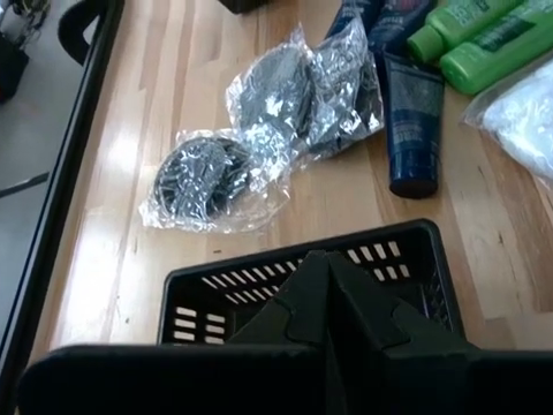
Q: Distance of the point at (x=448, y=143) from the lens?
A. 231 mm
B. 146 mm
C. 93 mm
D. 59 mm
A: A
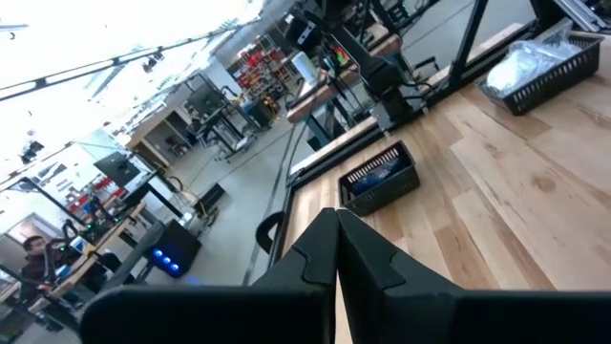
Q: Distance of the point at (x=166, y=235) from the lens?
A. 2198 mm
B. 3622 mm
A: B
